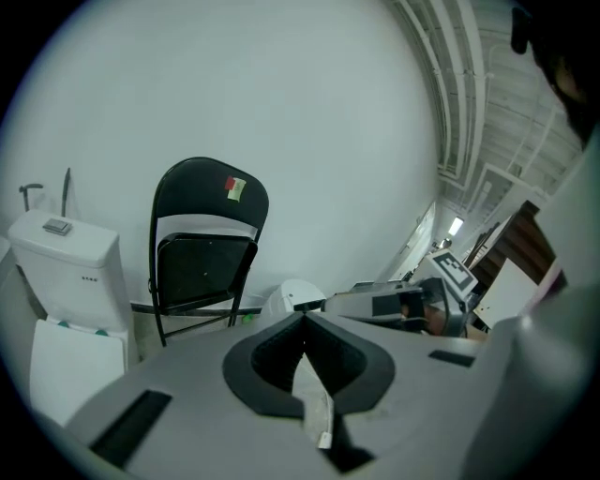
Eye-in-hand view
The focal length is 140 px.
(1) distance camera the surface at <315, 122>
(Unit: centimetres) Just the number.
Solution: 54.7
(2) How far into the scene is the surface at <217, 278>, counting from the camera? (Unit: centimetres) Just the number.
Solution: 65.4
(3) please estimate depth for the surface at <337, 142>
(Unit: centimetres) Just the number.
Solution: 66.2
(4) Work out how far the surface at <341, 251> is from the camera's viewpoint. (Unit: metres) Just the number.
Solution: 1.304
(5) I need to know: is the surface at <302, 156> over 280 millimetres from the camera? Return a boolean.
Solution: True
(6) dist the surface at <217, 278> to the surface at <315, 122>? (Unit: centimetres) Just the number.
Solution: 90.8
